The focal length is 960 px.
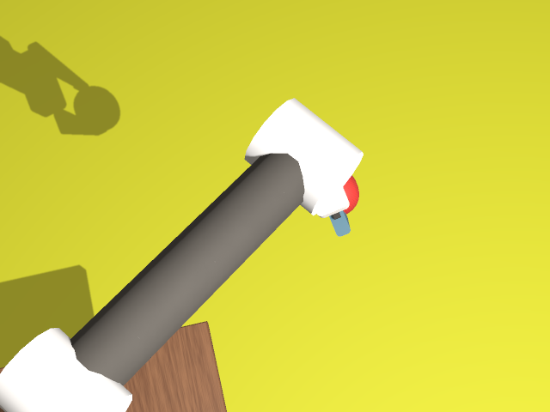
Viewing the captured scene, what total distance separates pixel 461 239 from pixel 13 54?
1.281m

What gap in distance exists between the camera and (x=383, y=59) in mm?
2559

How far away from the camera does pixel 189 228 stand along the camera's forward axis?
32.98 inches

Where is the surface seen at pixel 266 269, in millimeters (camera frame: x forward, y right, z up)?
(2399, -20, -158)

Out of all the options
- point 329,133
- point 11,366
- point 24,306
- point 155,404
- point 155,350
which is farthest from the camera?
point 24,306

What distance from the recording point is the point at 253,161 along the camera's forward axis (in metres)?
0.901

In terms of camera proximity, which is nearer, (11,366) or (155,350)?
(11,366)

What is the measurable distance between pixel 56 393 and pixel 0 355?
5.565 feet

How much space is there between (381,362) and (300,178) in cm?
153.6

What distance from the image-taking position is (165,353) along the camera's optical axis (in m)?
1.503

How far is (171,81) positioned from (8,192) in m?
0.515

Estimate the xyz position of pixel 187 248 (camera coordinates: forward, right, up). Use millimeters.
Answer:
(818, -75, -36)

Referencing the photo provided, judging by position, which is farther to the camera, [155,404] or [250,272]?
[250,272]

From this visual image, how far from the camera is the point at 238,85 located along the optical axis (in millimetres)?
2539

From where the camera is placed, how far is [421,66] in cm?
255.3

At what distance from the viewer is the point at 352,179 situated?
3.847 ft

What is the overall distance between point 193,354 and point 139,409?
119 mm

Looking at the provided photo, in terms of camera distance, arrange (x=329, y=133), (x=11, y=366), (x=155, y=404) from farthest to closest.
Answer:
(x=155, y=404)
(x=329, y=133)
(x=11, y=366)

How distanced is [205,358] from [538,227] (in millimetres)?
1223

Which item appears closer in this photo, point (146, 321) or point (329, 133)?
point (146, 321)

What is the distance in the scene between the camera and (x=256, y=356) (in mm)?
2338

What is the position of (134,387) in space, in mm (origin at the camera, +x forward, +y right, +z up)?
(1488, -219, -283)

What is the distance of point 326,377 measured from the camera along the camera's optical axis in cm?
232.3
